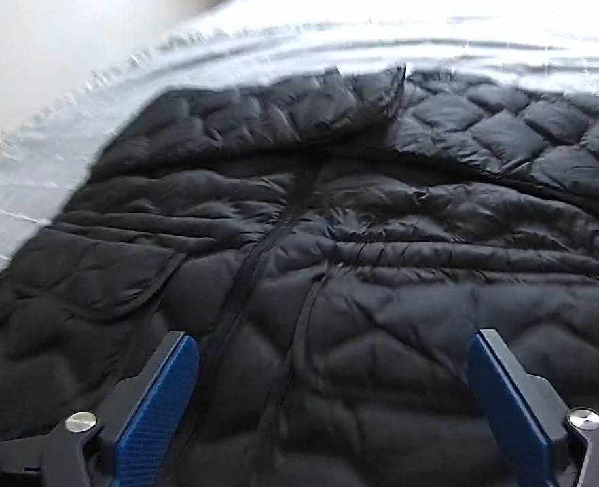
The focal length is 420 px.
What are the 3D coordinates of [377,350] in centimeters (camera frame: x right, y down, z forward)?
(4.0, 5.6, 21.2)

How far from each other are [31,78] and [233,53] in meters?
1.120

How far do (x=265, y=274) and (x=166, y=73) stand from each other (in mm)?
704

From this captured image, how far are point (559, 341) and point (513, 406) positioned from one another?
0.417 ft

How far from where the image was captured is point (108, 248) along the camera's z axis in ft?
1.043

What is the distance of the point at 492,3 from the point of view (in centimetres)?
93.1

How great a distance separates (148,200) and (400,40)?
1.915ft

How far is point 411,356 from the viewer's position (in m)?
0.202

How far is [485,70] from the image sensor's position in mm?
545

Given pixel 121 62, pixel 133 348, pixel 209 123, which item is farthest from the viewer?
pixel 121 62

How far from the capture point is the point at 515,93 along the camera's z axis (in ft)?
1.353

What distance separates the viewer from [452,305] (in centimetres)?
22.0

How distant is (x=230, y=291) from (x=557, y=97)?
403 mm

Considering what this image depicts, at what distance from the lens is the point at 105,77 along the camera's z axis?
3.060ft

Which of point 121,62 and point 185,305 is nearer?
point 185,305

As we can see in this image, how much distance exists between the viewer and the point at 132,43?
1.809m

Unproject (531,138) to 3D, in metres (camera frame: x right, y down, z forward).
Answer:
(0.213, -0.096, 0.337)

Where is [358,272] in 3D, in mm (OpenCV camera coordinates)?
(38, 19, 268)

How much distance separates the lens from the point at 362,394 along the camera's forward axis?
0.645 ft

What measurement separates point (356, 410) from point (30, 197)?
52.4 centimetres

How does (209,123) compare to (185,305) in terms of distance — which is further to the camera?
(209,123)

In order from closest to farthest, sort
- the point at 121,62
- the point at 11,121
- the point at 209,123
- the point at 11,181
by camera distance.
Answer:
the point at 209,123 < the point at 11,181 < the point at 121,62 < the point at 11,121

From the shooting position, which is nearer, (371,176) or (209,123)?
(371,176)
